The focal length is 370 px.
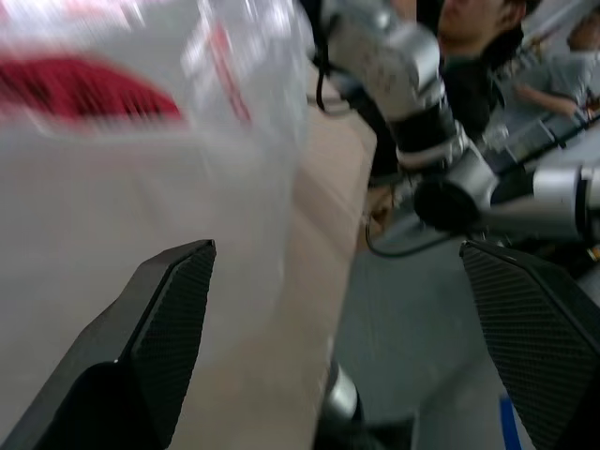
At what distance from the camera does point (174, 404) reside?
7.3cm

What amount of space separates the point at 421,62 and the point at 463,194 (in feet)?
0.41

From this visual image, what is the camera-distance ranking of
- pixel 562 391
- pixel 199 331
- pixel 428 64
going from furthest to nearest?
pixel 428 64 → pixel 199 331 → pixel 562 391

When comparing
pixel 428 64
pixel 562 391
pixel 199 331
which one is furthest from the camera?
pixel 428 64

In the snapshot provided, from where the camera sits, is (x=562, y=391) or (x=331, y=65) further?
(x=331, y=65)

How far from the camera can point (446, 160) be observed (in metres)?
0.35

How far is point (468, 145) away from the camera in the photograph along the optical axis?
358mm

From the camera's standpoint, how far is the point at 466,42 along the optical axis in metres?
0.93

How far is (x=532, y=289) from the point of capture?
0.07 metres

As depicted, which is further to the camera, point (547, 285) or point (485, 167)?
point (485, 167)

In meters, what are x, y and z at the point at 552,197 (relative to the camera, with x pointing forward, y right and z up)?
(0.314, 0.218, 0.025)

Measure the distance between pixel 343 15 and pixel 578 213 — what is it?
25.4 cm

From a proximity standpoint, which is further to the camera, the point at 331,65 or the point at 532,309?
the point at 331,65

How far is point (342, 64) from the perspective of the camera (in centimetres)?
32.5

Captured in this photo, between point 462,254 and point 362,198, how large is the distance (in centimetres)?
28.3

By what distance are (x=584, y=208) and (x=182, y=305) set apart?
1.130 ft

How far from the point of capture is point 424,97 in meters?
0.31

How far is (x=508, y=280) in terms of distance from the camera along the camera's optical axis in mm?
83

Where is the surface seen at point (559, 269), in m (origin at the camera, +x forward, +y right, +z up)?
(0.077, 0.055, -0.009)

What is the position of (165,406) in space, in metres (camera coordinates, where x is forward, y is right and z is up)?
(0.068, -0.025, -0.033)

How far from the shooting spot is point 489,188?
1.140 feet

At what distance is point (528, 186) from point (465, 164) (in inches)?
2.23

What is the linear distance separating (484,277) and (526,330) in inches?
0.82
